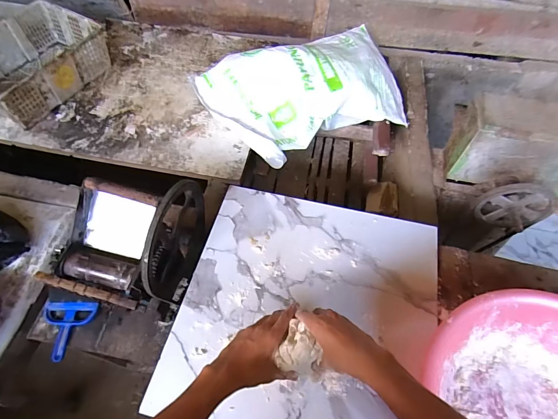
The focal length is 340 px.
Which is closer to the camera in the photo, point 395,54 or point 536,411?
point 536,411

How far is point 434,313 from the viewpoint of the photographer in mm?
677

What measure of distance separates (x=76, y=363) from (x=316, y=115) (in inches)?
54.89

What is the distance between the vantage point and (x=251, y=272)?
0.72m

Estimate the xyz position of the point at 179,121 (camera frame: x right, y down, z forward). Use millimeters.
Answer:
(-368, -325, 1264)

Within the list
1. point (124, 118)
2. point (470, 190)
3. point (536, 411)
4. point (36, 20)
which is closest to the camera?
point (536, 411)

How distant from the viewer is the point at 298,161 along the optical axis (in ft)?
4.63

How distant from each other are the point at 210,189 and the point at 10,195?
649 mm

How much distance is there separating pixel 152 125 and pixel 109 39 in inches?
23.78

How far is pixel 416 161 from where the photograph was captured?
1208mm

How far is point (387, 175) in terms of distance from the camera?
1397mm

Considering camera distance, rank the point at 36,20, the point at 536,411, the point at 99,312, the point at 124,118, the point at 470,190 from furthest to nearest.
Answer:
the point at 36,20, the point at 124,118, the point at 470,190, the point at 99,312, the point at 536,411

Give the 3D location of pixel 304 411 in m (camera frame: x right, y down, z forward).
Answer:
(0.043, 0.345, 0.585)

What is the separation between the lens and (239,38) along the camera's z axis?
156.0cm

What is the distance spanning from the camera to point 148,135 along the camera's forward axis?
1228 millimetres

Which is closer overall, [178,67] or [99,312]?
[99,312]

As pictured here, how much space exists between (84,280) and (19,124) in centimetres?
82.7

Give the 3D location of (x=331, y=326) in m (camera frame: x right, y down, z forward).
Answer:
(0.076, 0.168, 0.491)

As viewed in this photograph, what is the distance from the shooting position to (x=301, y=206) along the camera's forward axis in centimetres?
81.4

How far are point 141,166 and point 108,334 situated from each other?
54.8cm

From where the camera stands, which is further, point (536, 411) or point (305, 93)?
point (305, 93)

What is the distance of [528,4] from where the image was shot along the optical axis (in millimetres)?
1391

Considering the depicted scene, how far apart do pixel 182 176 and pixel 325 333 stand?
0.82m
